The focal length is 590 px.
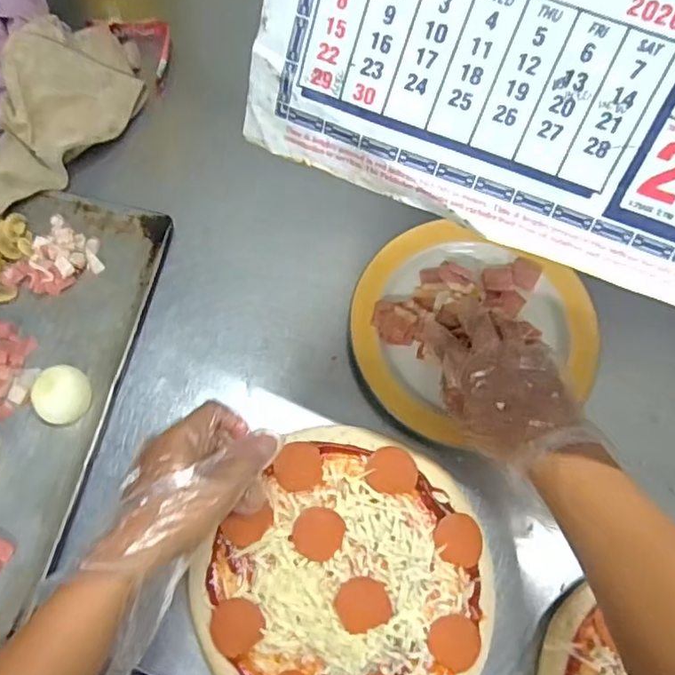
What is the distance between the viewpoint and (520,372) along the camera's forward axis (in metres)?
0.482

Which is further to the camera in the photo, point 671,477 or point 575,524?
point 671,477

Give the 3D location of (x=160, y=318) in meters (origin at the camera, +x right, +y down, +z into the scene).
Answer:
(-0.181, -0.019, 0.593)

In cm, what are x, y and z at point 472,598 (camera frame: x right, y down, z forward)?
(11.7, 22.8, 51.0)

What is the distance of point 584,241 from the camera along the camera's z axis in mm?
281

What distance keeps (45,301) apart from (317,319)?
278 mm

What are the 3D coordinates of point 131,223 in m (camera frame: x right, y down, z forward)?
(-0.220, -0.121, 0.626)

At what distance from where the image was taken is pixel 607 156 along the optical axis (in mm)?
269

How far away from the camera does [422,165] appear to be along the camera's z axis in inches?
11.12

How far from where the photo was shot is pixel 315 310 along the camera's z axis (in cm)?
62.0

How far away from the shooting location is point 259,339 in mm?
600

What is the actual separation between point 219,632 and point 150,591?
5.09 inches

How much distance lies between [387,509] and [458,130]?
0.350m

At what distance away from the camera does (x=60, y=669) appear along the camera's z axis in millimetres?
324

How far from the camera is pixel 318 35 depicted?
10.60 inches

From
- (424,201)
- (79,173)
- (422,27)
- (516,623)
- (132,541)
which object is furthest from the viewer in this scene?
(79,173)

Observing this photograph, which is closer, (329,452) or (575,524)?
(575,524)

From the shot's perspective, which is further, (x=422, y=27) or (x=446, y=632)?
(x=446, y=632)

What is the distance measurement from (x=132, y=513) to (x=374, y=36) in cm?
30.3

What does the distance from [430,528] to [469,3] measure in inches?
16.05

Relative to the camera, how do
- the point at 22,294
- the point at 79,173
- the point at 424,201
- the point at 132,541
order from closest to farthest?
the point at 424,201 → the point at 132,541 → the point at 22,294 → the point at 79,173

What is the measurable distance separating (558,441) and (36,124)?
24.27 inches

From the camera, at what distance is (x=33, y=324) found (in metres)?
0.583
